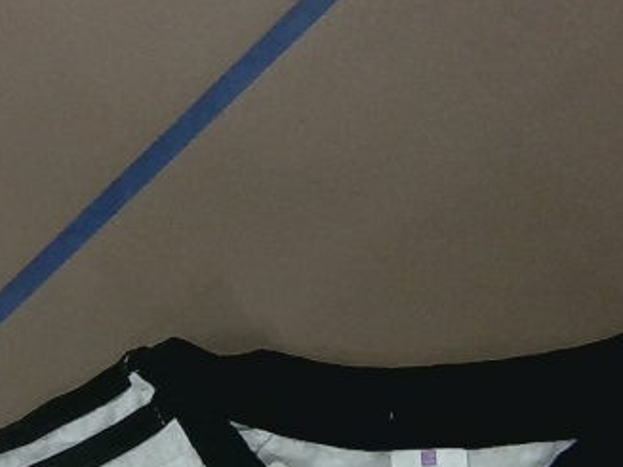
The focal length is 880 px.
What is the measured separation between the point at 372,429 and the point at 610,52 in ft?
0.49

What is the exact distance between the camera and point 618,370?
28.2 cm

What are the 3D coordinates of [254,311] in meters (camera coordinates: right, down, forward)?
(-0.021, 0.028, 0.318)

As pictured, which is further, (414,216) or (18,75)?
(18,75)

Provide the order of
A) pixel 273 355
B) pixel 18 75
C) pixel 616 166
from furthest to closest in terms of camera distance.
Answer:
pixel 18 75
pixel 273 355
pixel 616 166

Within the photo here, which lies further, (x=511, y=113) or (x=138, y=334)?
(x=138, y=334)

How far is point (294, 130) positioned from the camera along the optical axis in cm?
32.0

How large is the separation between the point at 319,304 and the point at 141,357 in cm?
7.0

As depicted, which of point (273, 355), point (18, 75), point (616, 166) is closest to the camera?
point (616, 166)

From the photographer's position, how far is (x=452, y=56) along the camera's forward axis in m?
0.31

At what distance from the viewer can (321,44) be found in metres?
0.32

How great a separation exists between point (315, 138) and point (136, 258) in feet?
0.27

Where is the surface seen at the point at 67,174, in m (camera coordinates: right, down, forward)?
(-0.094, -0.023, 0.340)

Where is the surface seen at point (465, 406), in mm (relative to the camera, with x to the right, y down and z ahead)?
(52, 58, 294)

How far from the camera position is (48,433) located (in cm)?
33.1

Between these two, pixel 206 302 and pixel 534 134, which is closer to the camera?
pixel 534 134

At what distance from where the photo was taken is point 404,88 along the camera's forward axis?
312mm

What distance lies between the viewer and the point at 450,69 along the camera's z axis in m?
0.31

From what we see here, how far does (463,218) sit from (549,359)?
2.17 inches

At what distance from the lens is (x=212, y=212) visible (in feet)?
1.07

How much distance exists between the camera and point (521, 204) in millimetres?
298

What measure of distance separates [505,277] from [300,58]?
0.352ft

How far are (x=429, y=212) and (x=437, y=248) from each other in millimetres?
13
